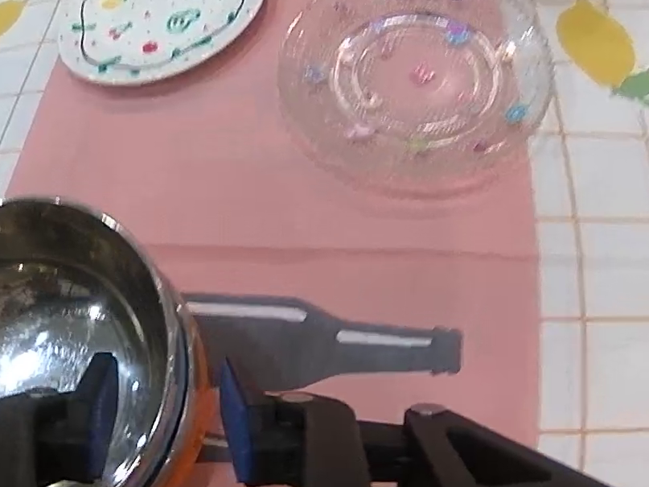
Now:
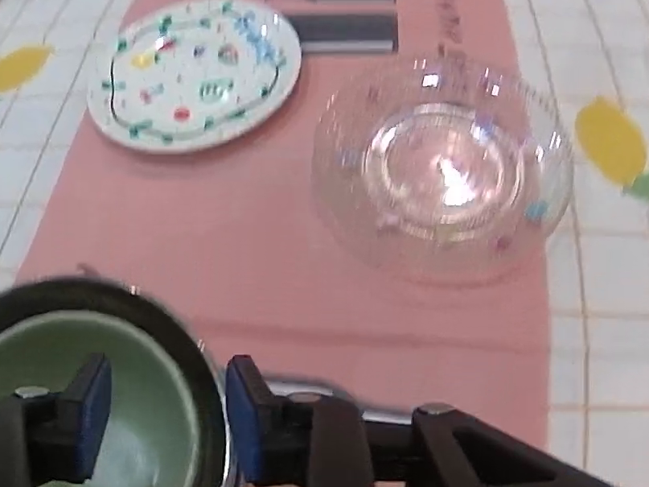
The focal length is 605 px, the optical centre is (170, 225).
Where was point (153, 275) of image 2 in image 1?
[125, 206]
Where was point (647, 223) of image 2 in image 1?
[640, 124]
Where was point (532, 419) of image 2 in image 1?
[524, 331]
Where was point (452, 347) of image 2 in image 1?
[432, 258]
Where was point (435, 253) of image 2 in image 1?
[410, 162]
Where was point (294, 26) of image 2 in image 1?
out of view
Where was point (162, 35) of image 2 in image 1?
out of view
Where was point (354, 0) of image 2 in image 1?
out of view
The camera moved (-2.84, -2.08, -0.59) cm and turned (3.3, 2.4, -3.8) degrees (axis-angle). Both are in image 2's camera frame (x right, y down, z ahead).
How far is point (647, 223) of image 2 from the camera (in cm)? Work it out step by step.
Match in image 1: (640, 124)
Lens distortion: too large to triangulate
Depth ~ 24.7 cm
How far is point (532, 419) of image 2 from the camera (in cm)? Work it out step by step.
Match in image 1: (524, 331)
Lens distortion: too large to triangulate
Depth ~ 22.2 cm
